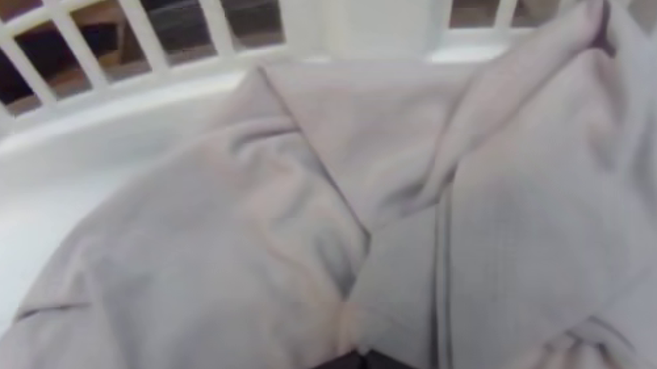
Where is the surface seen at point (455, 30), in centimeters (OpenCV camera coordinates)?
(3.8, -4.8, 13.1)

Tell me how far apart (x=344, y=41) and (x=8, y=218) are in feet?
0.449

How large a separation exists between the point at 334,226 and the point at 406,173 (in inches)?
0.99

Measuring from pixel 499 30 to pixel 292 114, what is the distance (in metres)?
0.070

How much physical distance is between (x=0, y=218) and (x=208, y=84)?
0.098 meters

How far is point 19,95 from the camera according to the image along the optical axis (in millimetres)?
127

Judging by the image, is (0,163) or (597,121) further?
(0,163)

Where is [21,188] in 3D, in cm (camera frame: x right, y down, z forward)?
(-11.4, -0.3, 14.1)

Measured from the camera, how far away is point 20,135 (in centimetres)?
13.6

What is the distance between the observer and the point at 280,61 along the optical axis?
0.133 metres

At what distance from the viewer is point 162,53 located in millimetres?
125

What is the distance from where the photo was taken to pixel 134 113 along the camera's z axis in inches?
5.36

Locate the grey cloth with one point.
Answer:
[565,237]

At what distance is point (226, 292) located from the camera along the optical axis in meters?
0.122

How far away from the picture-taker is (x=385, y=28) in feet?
0.417

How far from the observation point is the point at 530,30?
12.9cm
